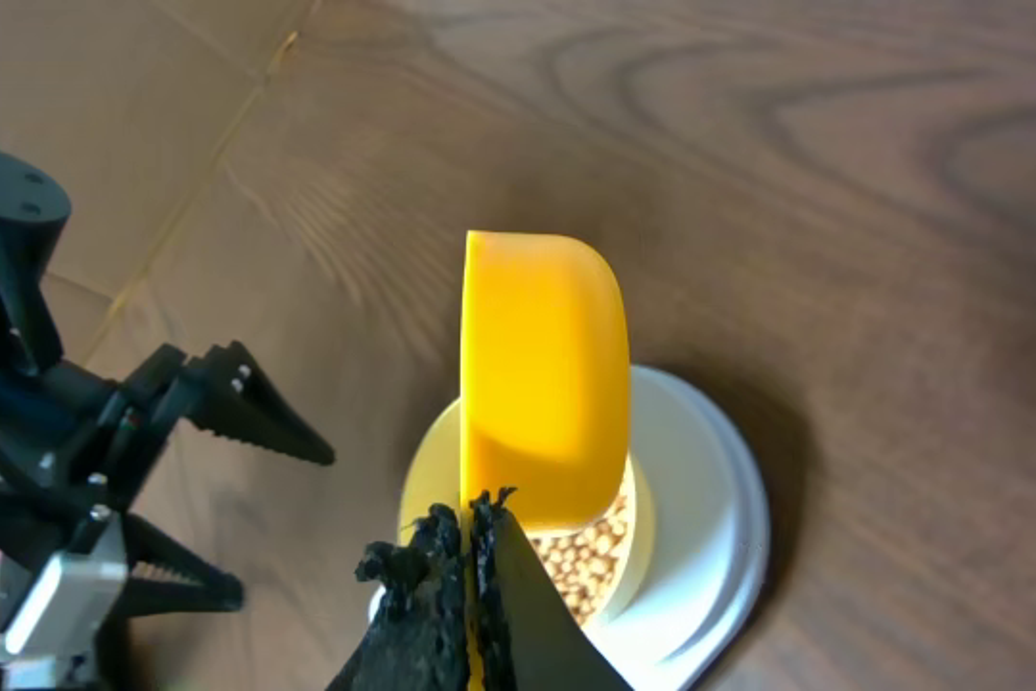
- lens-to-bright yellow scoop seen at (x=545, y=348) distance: 12 cm
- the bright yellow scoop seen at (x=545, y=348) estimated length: 6 cm
